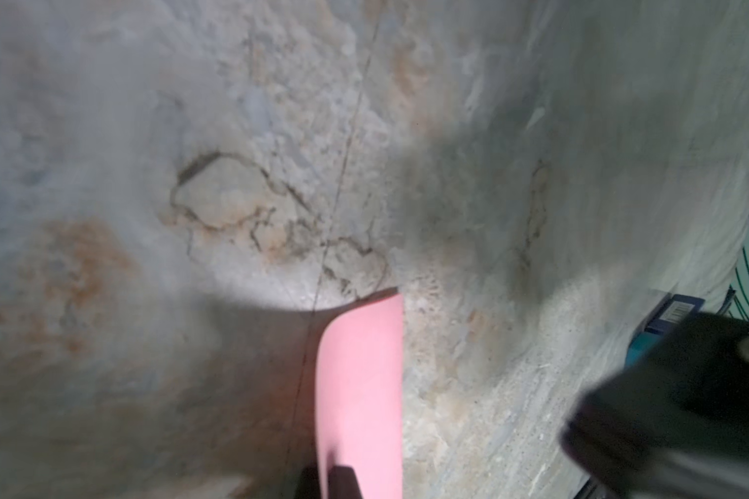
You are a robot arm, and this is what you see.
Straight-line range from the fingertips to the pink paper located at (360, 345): 39 mm.
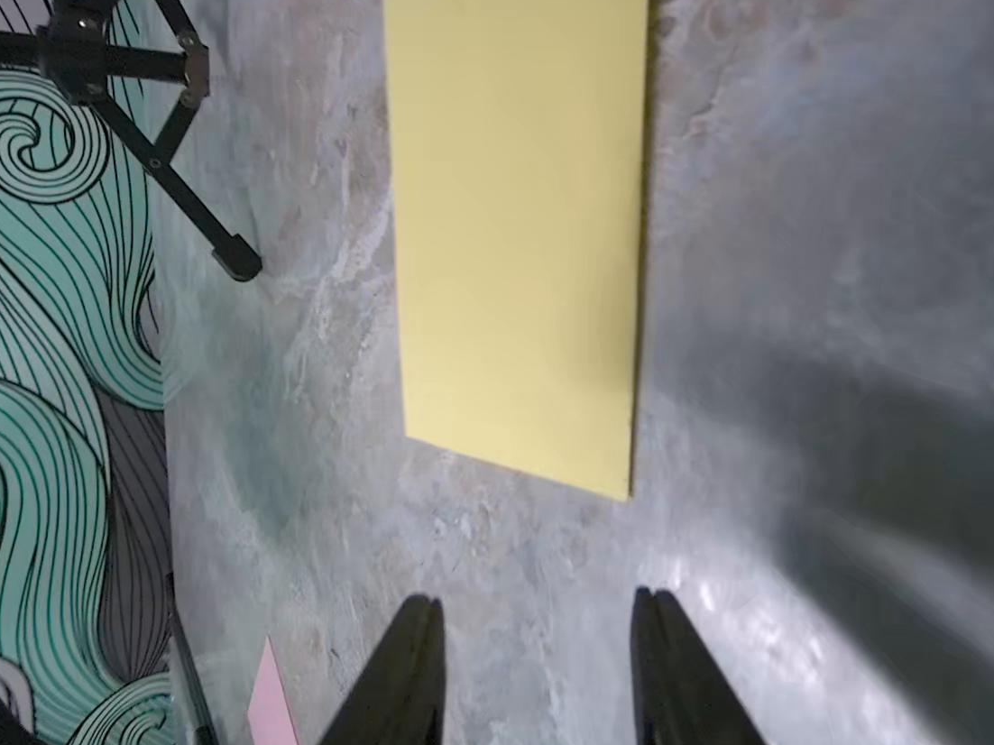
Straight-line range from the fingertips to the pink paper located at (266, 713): 387 mm.
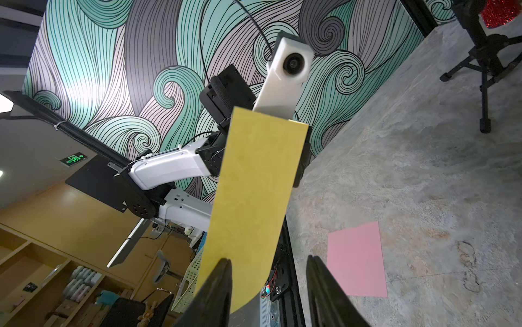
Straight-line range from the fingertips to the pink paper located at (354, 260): 327 mm.
